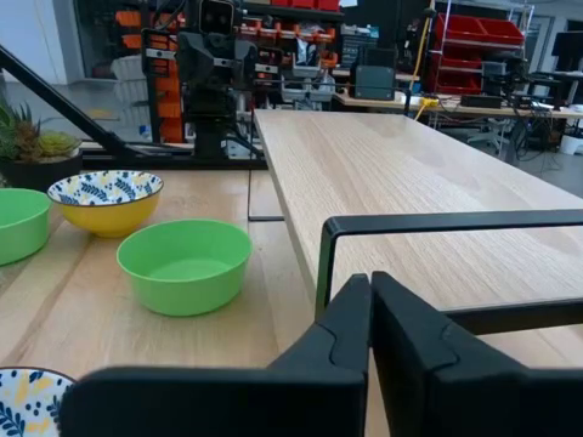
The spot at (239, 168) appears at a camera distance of 0.728 meters.
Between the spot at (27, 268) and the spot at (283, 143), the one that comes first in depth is the spot at (283, 143).
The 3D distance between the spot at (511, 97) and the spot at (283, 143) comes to 2.795 meters.
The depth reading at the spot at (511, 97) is 2.556 meters.
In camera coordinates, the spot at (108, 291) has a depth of 0.375 meters.
